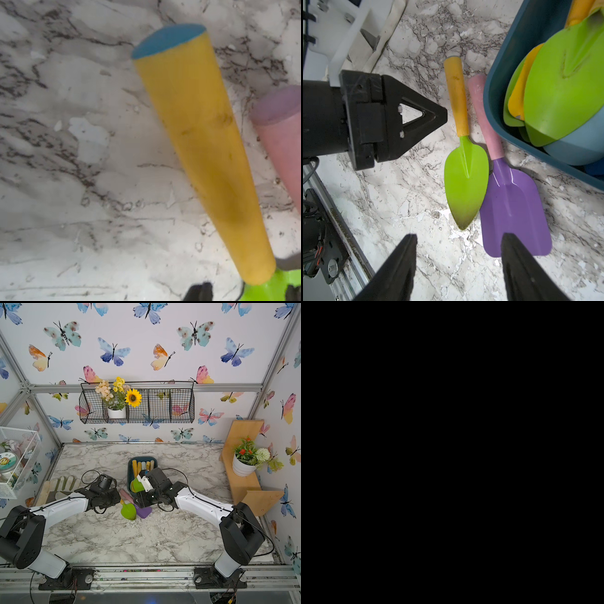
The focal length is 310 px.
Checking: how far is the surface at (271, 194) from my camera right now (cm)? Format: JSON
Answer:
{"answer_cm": 14.0}
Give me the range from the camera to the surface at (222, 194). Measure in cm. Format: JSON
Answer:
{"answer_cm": 10.9}
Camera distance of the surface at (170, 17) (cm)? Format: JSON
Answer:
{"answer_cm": 12.6}
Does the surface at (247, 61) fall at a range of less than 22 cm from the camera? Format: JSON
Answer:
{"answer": true}
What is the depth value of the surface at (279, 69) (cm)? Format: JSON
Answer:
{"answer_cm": 13.2}
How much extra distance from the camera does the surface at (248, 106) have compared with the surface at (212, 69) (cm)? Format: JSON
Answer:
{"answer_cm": 3.8}
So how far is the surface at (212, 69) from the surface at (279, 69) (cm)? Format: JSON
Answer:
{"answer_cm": 5.5}
